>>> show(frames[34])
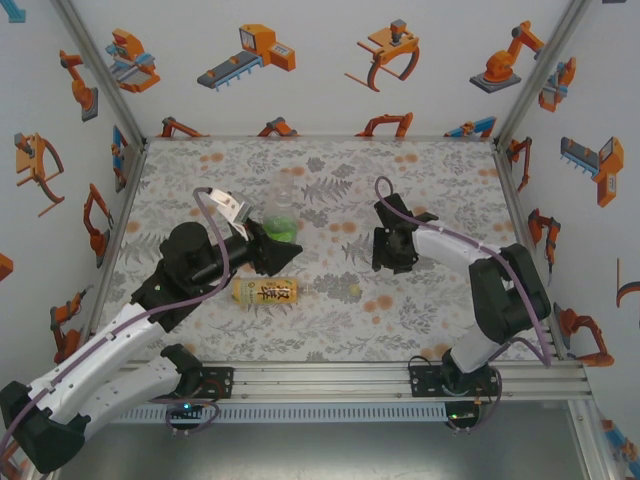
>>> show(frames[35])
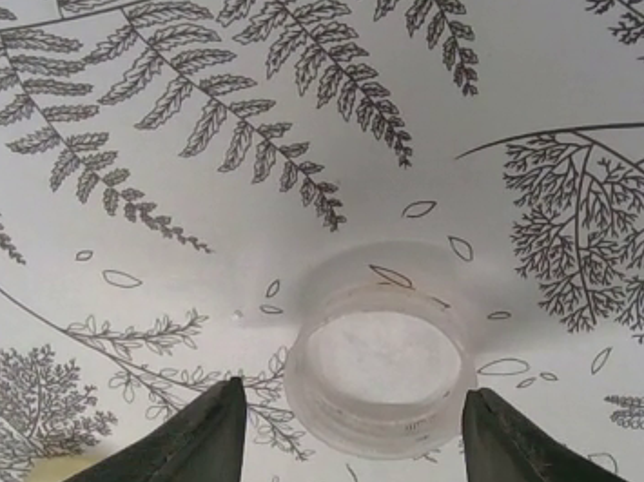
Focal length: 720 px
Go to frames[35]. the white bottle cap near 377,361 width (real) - 1.7 inches
